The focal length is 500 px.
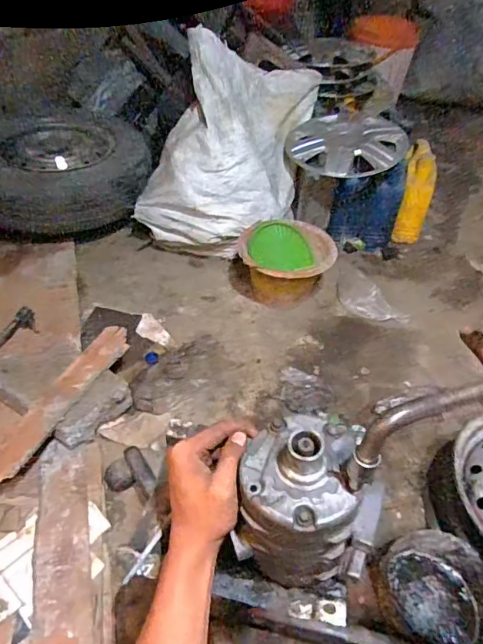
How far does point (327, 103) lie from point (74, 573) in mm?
1453

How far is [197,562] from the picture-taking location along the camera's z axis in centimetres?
42.2

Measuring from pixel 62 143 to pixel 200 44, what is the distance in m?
0.486

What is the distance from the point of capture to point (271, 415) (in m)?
1.099

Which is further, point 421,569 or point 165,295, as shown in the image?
point 165,295

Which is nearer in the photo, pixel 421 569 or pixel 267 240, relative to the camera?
pixel 421 569

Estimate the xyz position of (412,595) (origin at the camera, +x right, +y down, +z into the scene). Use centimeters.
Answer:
(29.5, 47.2, 85.4)

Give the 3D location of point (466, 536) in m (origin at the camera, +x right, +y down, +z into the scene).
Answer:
(0.422, 0.402, 0.930)

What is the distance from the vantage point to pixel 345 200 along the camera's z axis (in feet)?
4.769

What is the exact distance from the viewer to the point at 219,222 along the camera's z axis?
1.369m

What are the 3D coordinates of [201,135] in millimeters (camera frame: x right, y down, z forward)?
(-105, -483, 1283)

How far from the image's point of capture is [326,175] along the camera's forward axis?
1423 millimetres

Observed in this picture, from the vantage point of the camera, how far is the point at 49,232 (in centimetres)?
142.3

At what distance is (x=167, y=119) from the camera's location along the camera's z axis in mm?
1568

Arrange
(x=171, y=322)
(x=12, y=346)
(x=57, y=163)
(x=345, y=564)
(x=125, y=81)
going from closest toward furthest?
(x=345, y=564)
(x=12, y=346)
(x=171, y=322)
(x=57, y=163)
(x=125, y=81)

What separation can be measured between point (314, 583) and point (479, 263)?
135.7 centimetres

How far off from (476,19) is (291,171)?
1185 mm

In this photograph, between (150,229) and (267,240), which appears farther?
(150,229)

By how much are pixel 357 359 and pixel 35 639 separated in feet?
2.854

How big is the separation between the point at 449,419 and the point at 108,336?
78.9 centimetres

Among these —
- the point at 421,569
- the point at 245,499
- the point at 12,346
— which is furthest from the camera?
the point at 12,346

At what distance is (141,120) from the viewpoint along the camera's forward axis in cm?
155.8

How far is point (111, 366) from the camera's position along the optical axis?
41.09 inches
